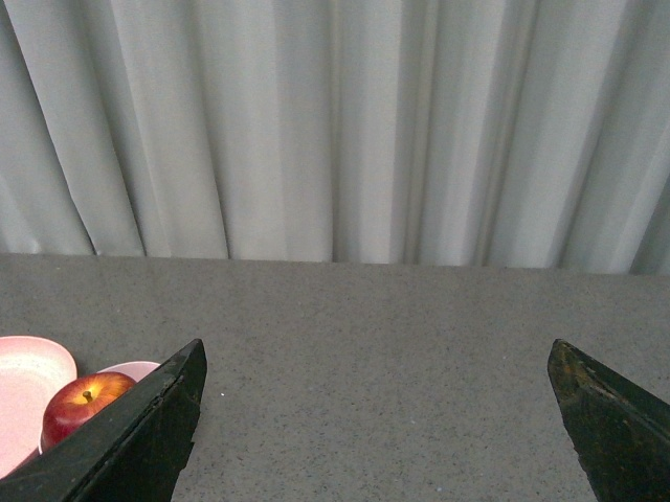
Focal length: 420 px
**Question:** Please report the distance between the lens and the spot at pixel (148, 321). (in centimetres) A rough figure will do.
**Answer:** 56 centimetres

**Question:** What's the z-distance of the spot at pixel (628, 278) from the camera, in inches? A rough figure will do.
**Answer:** 25 inches

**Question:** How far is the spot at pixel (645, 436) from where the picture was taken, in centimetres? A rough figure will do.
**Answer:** 7 centimetres

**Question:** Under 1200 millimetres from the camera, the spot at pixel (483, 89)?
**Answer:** yes

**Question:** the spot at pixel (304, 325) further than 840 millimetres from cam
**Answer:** no

